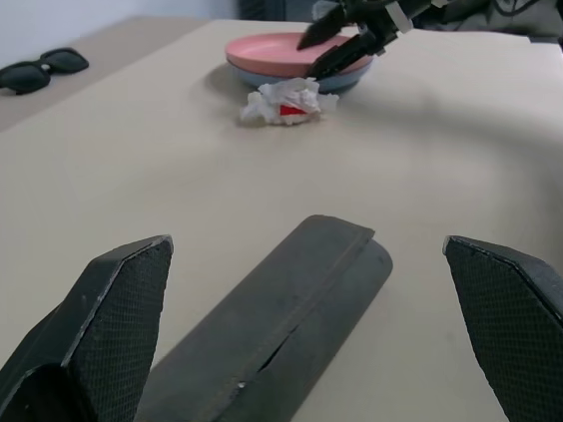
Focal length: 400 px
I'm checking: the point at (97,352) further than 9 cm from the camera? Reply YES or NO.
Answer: NO.
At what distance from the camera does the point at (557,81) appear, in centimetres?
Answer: 47.7 cm.
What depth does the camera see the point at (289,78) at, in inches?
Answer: 17.4 in.
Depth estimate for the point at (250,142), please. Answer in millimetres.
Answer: 386 mm.
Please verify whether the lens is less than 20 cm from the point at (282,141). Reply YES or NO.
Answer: NO.
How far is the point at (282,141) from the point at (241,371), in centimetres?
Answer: 26.5 cm.
